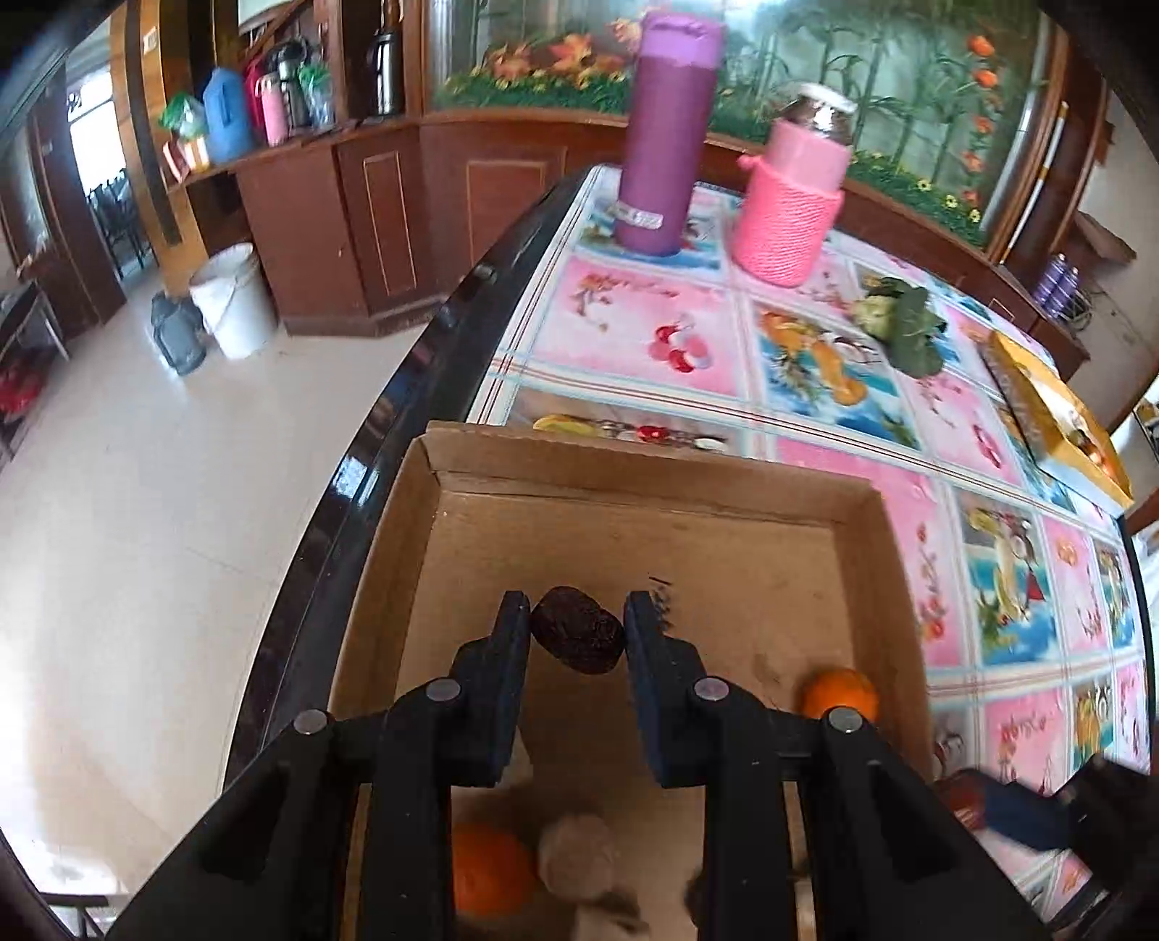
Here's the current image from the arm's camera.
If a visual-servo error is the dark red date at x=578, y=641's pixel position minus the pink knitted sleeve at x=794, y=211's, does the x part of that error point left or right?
left
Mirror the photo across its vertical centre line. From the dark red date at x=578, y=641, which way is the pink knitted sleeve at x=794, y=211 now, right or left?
left
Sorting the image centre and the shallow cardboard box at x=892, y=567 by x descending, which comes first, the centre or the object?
the object
